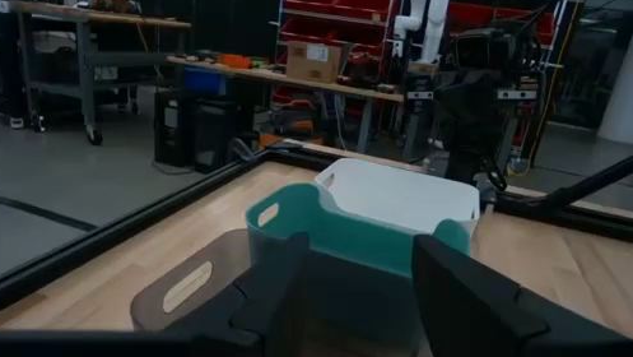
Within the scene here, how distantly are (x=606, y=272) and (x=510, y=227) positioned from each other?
0.478ft

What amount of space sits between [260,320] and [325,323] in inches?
12.45

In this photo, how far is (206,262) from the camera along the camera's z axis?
1.066 ft

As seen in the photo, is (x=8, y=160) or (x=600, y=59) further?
(x=600, y=59)

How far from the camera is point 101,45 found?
12.725 ft

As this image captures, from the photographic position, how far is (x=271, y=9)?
448.7 centimetres

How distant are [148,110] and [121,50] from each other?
1046 millimetres

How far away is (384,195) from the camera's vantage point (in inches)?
23.43

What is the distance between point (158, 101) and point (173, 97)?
0.14 meters

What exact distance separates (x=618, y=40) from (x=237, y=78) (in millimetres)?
4327

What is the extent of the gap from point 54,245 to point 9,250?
17.3 centimetres

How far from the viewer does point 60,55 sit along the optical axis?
12.243ft

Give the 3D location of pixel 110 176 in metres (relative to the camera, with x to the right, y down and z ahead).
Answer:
(-1.463, -0.011, 2.964)

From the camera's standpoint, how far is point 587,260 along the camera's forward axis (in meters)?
0.56

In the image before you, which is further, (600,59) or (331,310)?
(600,59)

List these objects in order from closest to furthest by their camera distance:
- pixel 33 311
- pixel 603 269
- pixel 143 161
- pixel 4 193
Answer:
1. pixel 33 311
2. pixel 603 269
3. pixel 4 193
4. pixel 143 161

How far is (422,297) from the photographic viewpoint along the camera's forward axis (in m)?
0.10

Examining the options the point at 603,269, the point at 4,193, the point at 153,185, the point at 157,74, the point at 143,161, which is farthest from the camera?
the point at 157,74

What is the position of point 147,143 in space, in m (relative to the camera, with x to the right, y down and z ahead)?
(-1.538, -0.316, 3.798)

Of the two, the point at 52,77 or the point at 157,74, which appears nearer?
the point at 52,77

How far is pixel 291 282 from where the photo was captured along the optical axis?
7.6 centimetres

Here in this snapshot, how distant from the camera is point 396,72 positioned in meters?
3.25

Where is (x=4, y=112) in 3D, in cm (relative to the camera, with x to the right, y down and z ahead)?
(-286.1, -59.9, 385.3)
